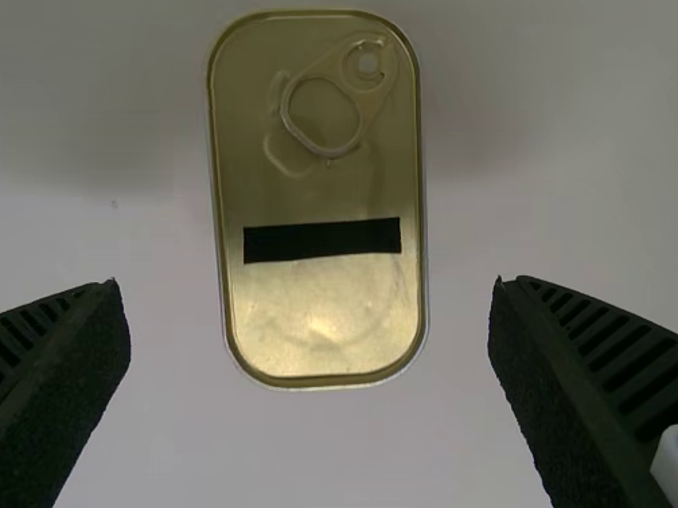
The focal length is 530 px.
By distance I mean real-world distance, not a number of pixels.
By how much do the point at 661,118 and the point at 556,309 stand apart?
13.3 centimetres

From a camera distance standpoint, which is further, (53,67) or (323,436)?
(323,436)

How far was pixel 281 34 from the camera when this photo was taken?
0.443ft

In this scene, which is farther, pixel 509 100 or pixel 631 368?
pixel 509 100

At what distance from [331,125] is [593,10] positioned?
11.5 centimetres

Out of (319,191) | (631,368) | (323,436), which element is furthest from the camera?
(323,436)

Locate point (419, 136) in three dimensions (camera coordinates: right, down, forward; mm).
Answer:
(21, -31, 141)

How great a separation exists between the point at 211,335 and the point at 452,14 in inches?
5.60

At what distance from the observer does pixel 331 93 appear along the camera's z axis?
13.8cm

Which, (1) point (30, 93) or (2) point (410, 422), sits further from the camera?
(2) point (410, 422)

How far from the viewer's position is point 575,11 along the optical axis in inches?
7.23

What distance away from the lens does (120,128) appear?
181 mm

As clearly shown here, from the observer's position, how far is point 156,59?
178mm

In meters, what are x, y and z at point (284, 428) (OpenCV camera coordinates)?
(-0.021, 0.067, 0.202)

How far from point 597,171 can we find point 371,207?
0.101 metres

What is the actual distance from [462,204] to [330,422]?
96 mm

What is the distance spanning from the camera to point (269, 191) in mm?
142

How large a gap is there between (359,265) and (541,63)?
104mm

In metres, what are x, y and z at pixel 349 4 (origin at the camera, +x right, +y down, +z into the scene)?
(0.003, -0.084, 0.179)

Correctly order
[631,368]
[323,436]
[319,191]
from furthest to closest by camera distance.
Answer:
[323,436], [319,191], [631,368]

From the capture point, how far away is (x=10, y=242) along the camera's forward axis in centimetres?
18.5

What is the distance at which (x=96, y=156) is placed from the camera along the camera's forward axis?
18.2 cm

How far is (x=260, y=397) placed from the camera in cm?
19.9
